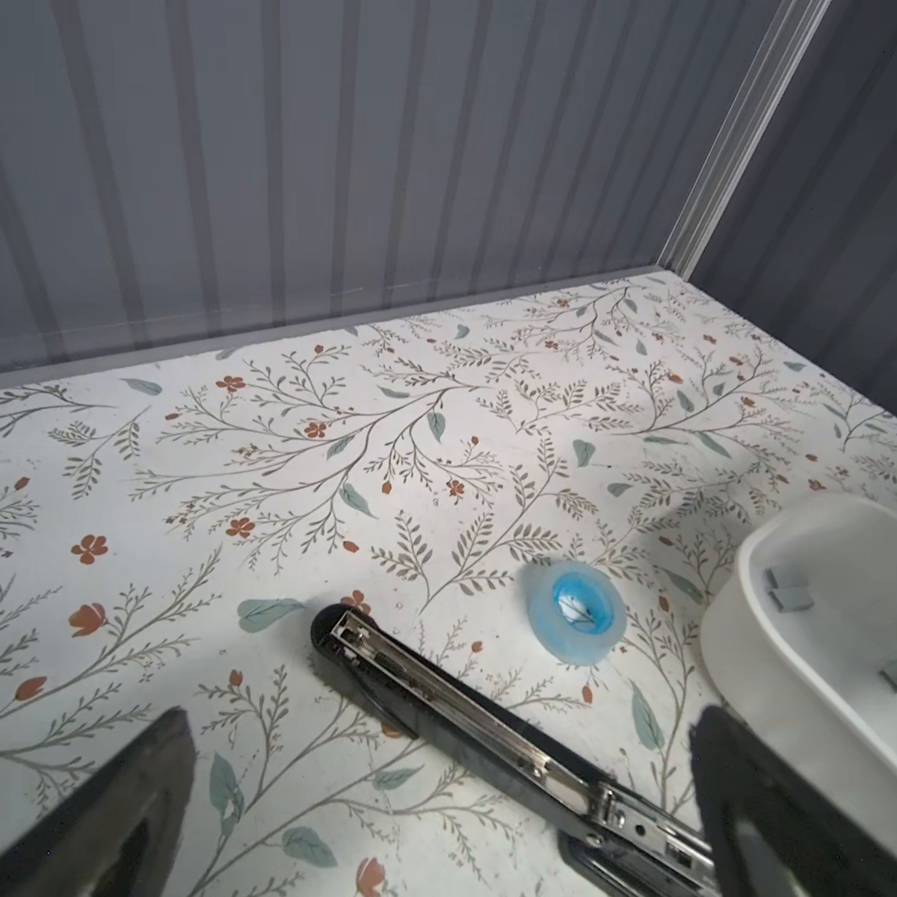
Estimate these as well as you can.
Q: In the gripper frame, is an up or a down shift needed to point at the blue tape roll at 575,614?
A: Down.
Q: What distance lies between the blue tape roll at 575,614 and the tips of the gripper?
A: 21.6 cm.
